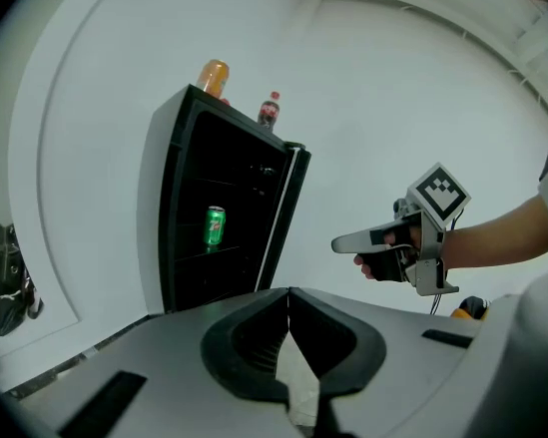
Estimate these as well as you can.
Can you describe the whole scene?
A small dark-fronted cabinet stands open against a pale wall, with a green can inside and an orange can and a bottle on top. On the right, an arm reaches in holding a device with a black-and-white square marker on it. Dark gripper jaws fill the lower middle of the view.
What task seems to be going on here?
Someone seems to be using hand-held grippers to handle drinks at a small open fridge or cabinet.
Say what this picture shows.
It shows a wide-angle view from a gripper facing a small open cabinet with drinks in and on it, while a person's arm holds another device on the right.
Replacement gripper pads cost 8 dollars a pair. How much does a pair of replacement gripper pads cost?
8 dollars
What's nearer the camera in this picture, pixel (343, 172) or the green can at (216, 226)? Reply in plain English.
From the camera's viewpoint, the closer of pixel (343, 172) and the green can at (216, 226) is the green can at (216, 226).
